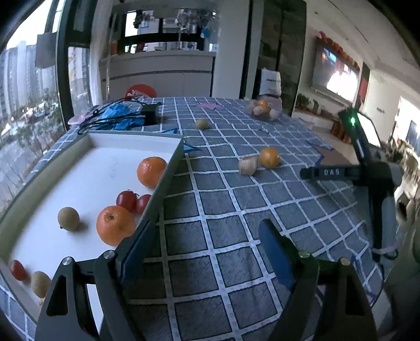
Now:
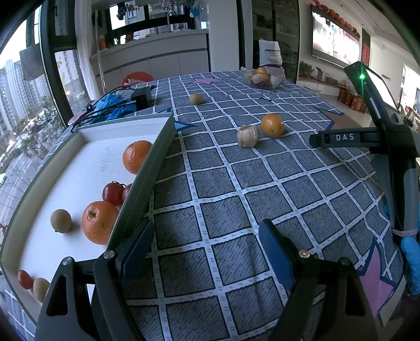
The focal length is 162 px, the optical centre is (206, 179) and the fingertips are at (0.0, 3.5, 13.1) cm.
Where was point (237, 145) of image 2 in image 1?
[238, 172]
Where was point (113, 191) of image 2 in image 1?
[127, 199]
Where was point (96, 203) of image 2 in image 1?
[114, 207]
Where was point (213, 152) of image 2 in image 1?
[216, 176]
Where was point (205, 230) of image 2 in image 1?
[210, 241]
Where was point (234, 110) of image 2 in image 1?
[235, 139]
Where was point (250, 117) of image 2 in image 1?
[249, 147]
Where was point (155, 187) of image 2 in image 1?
[164, 201]
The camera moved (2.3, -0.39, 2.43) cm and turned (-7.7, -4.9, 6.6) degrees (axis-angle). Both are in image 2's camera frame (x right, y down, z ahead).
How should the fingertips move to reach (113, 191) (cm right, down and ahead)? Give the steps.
In image 1: (127, 199)
Lens distortion: too large to triangulate
Estimated depth ≈ 13.4 cm
Right of the camera ≈ -8.7 cm
Down from the camera ≈ 1.2 cm
Offset = (right, down, depth) - fingertips = (-8.7, 1.2, 13.4) - (0.0, 3.5, 13.1) = (-8.7, -2.3, 0.3) cm
Between the fingers? no
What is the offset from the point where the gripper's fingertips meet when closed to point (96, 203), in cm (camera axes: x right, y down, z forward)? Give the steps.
In image 1: (114, 207)
Lens distortion: too large to triangulate
Estimated depth ≈ 11.1 cm
Right of the camera ≈ -9.1 cm
Down from the camera ≈ 2.0 cm
Offset = (right, down, depth) - fingertips = (-9.1, 2.0, 11.1) - (0.0, 3.5, 13.1) = (-9.1, -1.5, -2.0) cm
Between the fingers? no
